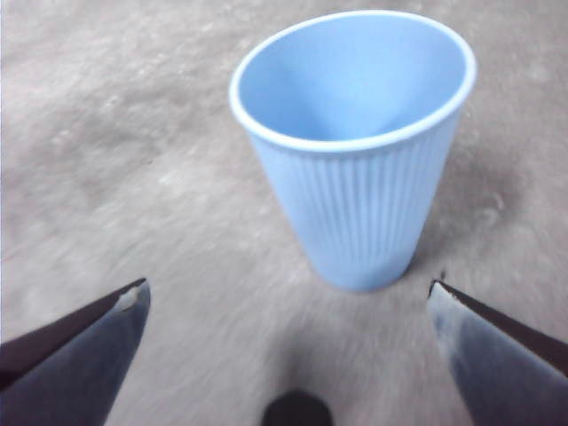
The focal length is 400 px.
From where this photo was taken, how far away is the cup near [355, 151], in mm? 117 millimeters
How far would I have to move to get from the cup near [355, 151] to pixel [365, 309] in a straight line, in mm? 103 millimeters
Figure out whether pixel [502, 148] or pixel [340, 296] is nearer the camera. pixel [340, 296]
What's the distance from my viewpoint to pixel [272, 143], in mm? 128 millimeters
